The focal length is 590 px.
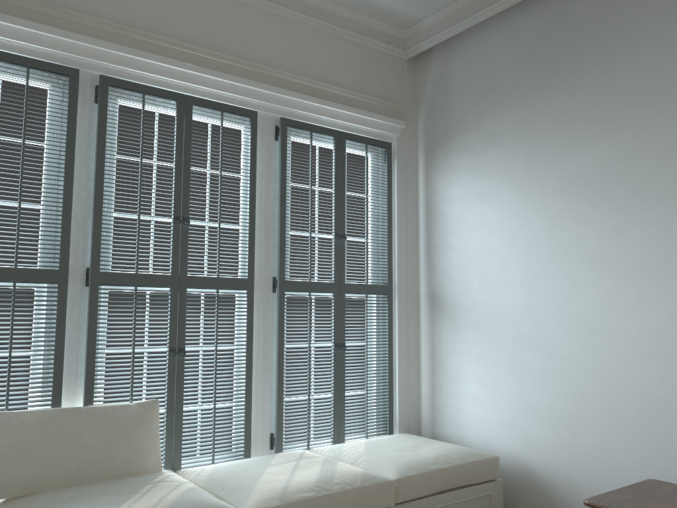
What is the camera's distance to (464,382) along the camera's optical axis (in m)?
3.62

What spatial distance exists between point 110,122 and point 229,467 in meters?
1.77

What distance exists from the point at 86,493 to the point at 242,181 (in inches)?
69.1

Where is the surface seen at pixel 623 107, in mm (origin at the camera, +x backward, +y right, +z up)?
(-2911, 1413, 727)

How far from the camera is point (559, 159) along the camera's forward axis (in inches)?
125

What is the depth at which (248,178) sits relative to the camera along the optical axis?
10.9 feet

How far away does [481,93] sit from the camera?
3658mm

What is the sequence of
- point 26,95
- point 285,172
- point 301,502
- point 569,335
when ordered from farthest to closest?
point 285,172, point 569,335, point 26,95, point 301,502

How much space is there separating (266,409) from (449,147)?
201 cm

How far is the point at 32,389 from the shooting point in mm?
2659

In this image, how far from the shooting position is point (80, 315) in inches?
109

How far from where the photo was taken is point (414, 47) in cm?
401

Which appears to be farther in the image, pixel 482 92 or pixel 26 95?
pixel 482 92

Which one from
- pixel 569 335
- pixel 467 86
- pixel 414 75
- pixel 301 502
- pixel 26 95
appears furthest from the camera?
pixel 414 75

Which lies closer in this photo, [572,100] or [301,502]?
[301,502]

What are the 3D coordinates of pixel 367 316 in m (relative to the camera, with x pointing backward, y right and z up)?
(-3.70, 0.18, -0.39)

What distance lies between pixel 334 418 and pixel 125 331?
135cm

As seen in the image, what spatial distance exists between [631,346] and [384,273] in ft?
5.06

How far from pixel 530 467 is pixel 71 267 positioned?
259cm

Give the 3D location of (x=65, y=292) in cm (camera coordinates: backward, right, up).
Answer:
(-268, -125, -17)

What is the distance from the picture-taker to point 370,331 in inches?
147

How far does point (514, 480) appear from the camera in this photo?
129 inches

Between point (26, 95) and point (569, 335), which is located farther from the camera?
point (569, 335)
